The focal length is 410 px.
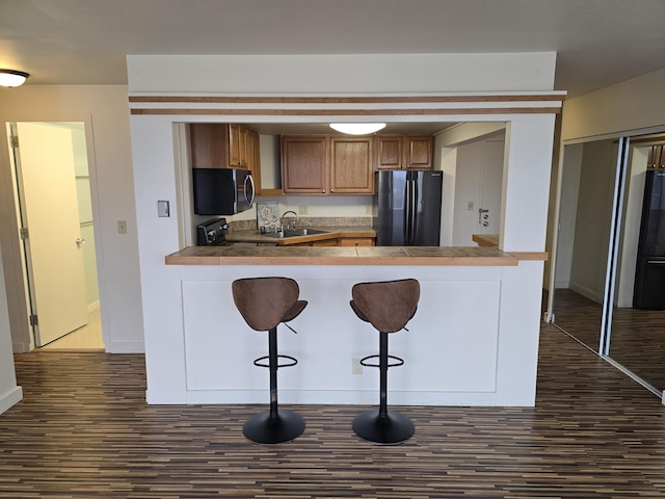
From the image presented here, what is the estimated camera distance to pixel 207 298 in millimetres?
2834

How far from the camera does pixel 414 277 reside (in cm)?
276

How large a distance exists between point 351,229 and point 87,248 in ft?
11.0

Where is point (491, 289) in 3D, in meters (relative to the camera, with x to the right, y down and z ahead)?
(1.07, 0.27, 2.78)

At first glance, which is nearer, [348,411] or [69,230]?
[348,411]

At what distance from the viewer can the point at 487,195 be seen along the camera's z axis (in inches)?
232

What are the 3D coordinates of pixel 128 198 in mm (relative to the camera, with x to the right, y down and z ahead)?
(-1805, -455, 3660)

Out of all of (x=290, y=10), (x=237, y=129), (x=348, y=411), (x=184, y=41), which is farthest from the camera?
(x=237, y=129)

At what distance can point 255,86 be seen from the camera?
8.86ft

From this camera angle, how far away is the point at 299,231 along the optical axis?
5.25 meters

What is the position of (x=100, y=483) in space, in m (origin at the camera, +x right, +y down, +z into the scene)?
(-1.21, 1.22, 2.15)

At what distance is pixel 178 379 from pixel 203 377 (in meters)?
0.17

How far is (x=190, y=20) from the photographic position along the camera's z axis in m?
2.08

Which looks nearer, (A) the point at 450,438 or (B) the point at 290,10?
(B) the point at 290,10

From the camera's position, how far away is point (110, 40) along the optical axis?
7.75ft

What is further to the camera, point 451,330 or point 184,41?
point 451,330

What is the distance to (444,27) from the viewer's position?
86.1 inches

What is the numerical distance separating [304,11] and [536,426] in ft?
9.07

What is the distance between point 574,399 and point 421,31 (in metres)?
2.70

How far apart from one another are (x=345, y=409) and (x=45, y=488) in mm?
1725

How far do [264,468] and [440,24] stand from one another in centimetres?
254

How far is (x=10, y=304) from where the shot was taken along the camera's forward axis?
151 inches

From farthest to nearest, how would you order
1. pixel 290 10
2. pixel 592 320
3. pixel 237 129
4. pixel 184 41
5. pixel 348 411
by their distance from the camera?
pixel 592 320 > pixel 237 129 > pixel 348 411 > pixel 184 41 > pixel 290 10
